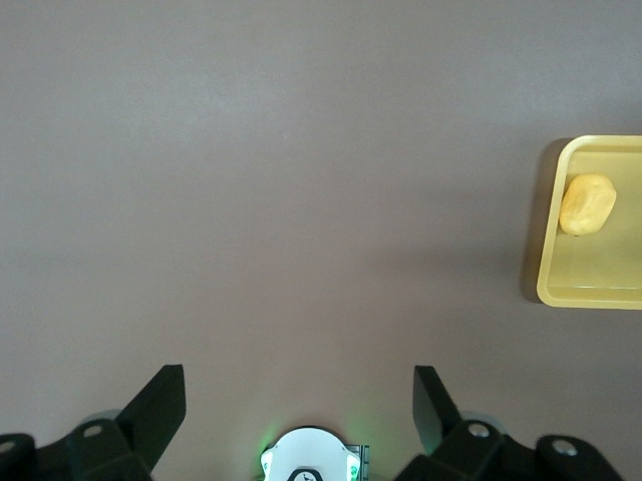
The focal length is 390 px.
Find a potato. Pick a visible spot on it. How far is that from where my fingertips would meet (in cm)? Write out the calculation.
Where the fingertips would meet: at (299, 391), depth ≈ 16.4 cm
Potato: at (589, 197), depth ≈ 52.8 cm
Forward = object depth − fingertip depth = 52.8 − 16.4 = 36.4 cm
Right of the fingertips ≈ 37.4 cm
Down from the fingertips ≈ -12.7 cm
Straight-line distance = √(forward² + right² + down²) = √(36.4² + 37.4² + (-12.7)²) = 53.7 cm
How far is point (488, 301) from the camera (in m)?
0.611
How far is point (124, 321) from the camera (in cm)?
66.2
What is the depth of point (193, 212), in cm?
60.4
